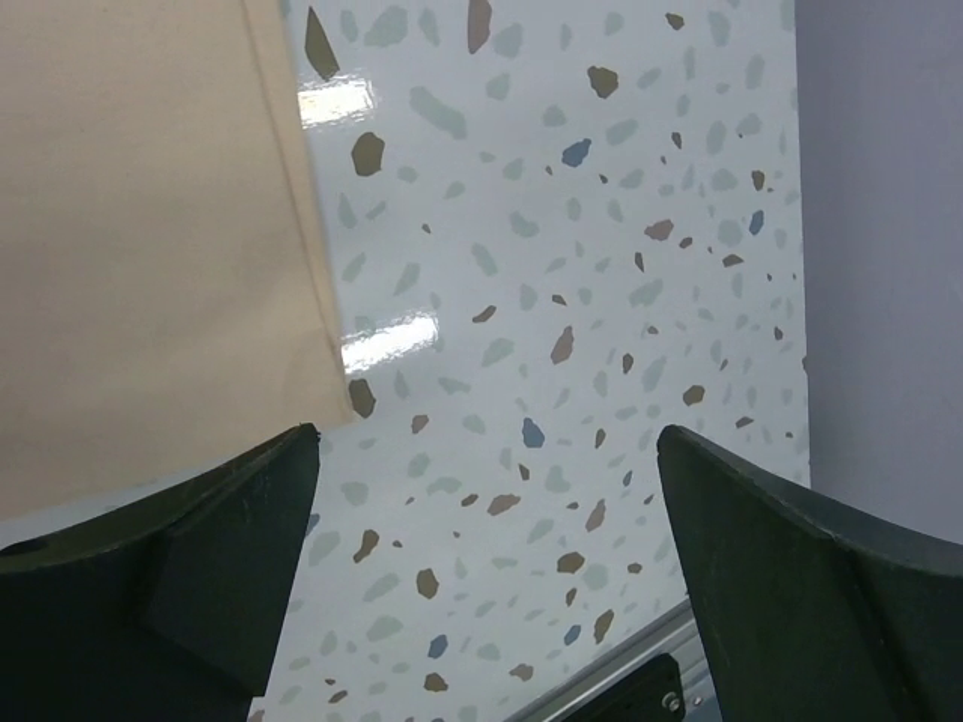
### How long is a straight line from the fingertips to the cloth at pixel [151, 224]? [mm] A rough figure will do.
172mm

